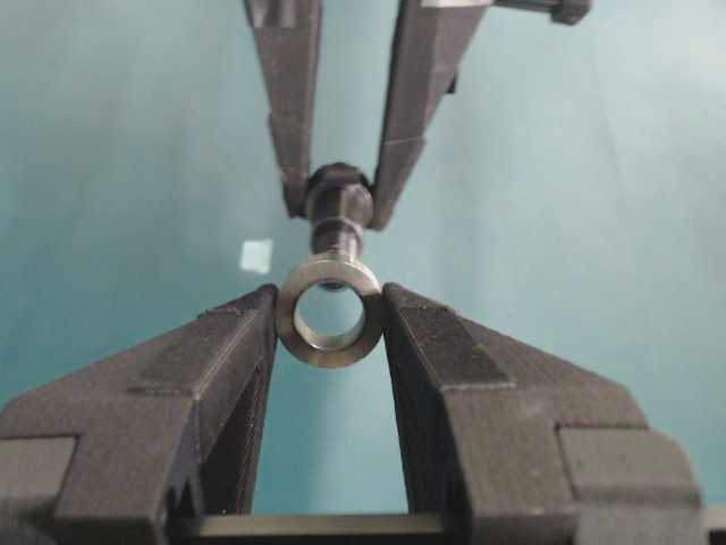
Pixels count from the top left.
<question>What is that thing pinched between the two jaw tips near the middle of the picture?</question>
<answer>It is a shiny metal ring with a round hole through it.</answer>
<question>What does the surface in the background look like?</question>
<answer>It is a plain, smooth-looking blue-green surface.</answer>
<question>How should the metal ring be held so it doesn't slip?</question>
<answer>Grip its outer rim evenly from opposite sides.</answer>
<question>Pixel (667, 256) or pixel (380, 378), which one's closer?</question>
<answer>pixel (380, 378)</answer>
